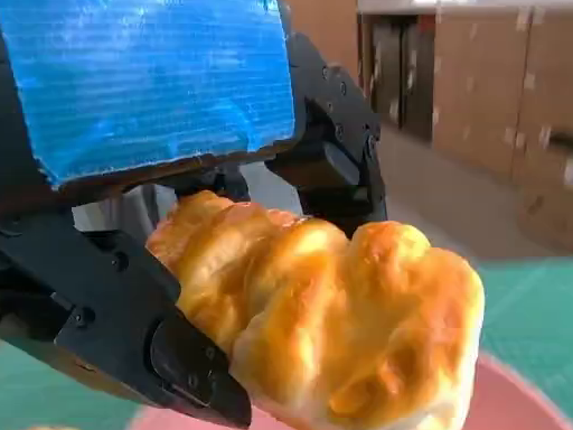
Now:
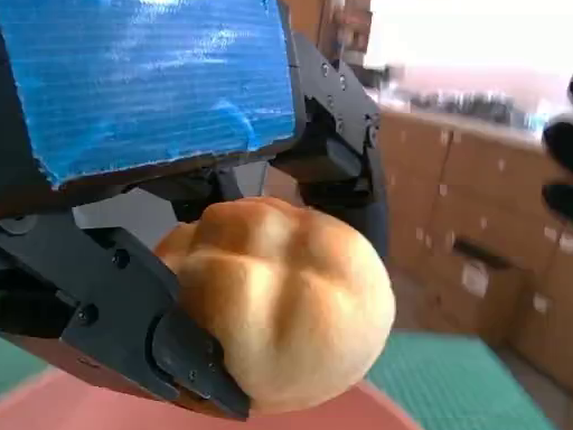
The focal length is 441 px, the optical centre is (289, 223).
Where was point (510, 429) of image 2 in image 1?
out of view
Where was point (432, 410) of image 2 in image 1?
[549, 346]
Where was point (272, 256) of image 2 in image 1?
moved
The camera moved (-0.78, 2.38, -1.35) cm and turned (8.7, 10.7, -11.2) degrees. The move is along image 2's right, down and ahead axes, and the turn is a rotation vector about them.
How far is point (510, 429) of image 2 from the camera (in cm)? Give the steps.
Same point in image 1: out of view, so can't triangulate
Depth by eye ≈ 35.1 cm
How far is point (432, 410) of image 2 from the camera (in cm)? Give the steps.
Same point in image 1: (549, 346)
Lens distortion: small
With the camera's turn undone = (549, 346) rotated by (-8.7, -10.7, 11.2) degrees = (427, 448)
Parallax in y = 448 - 410 = 38 px
Pixels from centre = 448 - 223 = 225 px
Depth = (focal length × move down - pixels from centre × move ahead) / parallax = (441 × 2.38 - 225 × (-1.35)) / 38 = (1049.58 - (-303.75)) / 38 = 1353.33 / 38 = 35.6 cm
